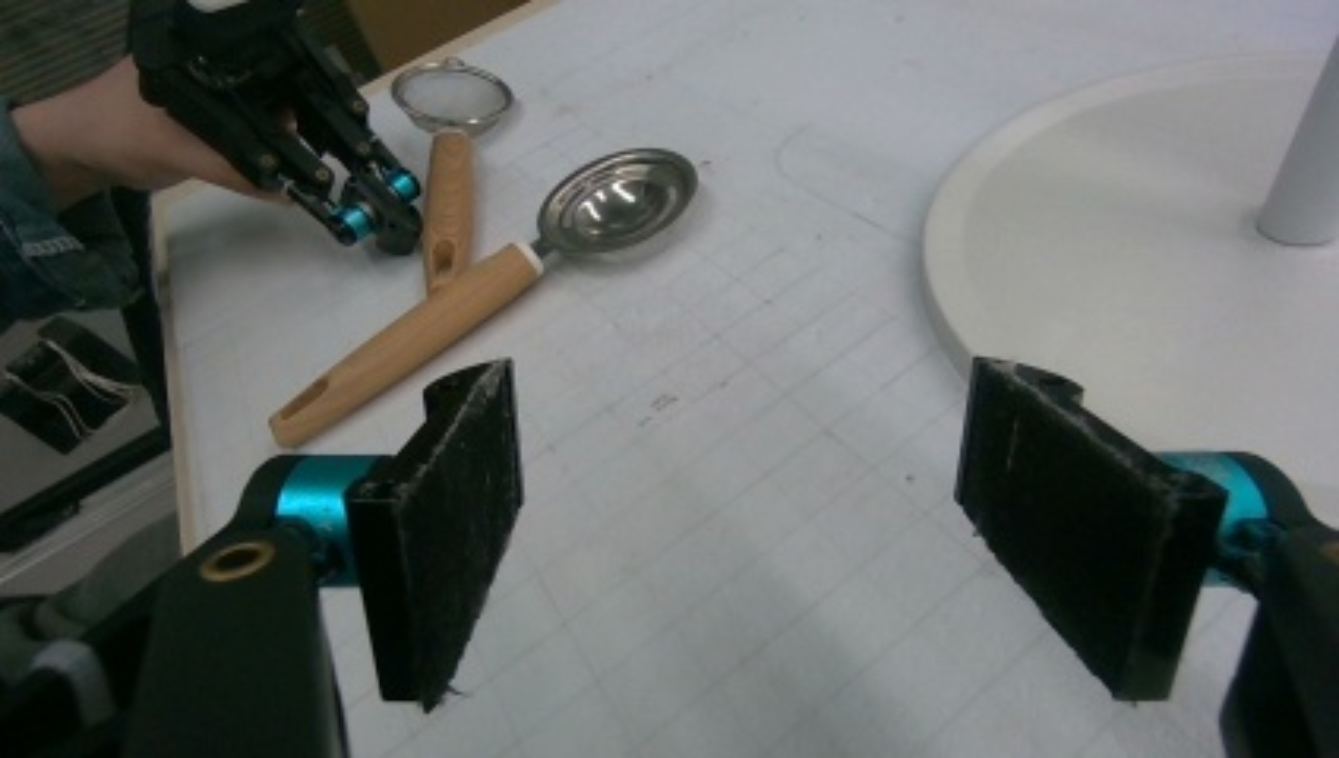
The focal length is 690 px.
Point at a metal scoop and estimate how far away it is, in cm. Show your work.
Pixel: (620, 197)
Opposite edges: (317, 379), (683, 162)
Apparent size = sqrt((683 - 317)**2 + (379 - 162)**2) = 425 px
Real size ~ 17.8 cm
Depth = focal length * real size / apparent size = 690 * 17.8 / 425 = 28.9 cm
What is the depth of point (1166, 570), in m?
0.067
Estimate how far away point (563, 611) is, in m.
0.192
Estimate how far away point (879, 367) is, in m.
0.220
